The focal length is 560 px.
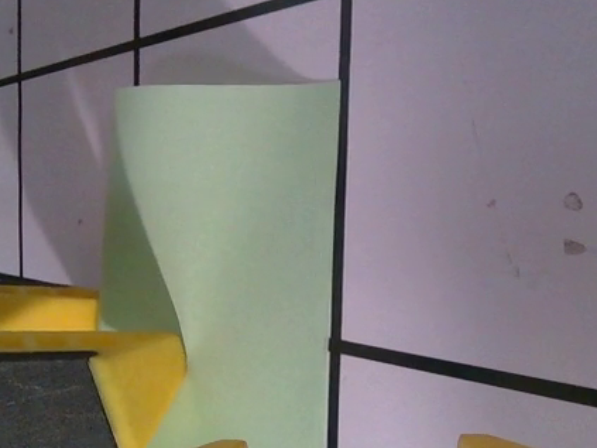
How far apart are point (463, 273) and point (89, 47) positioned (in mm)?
190

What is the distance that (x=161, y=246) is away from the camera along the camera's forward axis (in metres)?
0.211

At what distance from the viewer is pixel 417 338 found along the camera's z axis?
0.140m

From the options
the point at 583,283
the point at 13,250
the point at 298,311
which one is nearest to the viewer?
the point at 583,283

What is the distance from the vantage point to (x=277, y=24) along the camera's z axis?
0.173 meters

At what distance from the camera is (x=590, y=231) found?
0.113 meters

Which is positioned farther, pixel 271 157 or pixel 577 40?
pixel 271 157

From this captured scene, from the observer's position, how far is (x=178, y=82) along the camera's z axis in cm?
20.5

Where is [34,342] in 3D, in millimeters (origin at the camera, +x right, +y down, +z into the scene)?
(-73, 33, 157)

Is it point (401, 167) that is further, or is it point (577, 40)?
point (401, 167)

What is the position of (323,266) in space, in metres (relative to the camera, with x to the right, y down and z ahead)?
(0.007, 0.012, 0.160)

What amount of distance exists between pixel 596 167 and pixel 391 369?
0.231 ft

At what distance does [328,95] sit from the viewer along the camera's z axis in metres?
0.160

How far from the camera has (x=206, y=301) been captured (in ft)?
0.637

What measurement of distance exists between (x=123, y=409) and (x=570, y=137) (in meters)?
0.133

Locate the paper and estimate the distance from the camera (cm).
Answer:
(254,199), 17.9 cm

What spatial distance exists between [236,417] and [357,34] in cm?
12.5

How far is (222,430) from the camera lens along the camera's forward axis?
189mm
